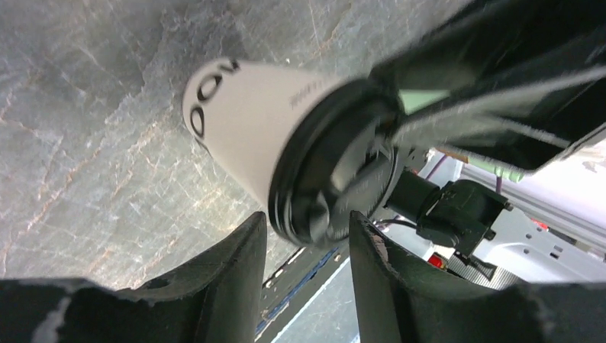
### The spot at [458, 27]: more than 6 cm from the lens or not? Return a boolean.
true

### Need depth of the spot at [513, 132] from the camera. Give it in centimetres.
15.8 cm

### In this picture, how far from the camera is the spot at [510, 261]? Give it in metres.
0.366 m

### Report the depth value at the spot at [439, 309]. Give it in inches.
1.7 in

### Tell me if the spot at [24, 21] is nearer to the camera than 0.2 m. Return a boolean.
true

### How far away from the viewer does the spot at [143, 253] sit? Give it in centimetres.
23.4 cm

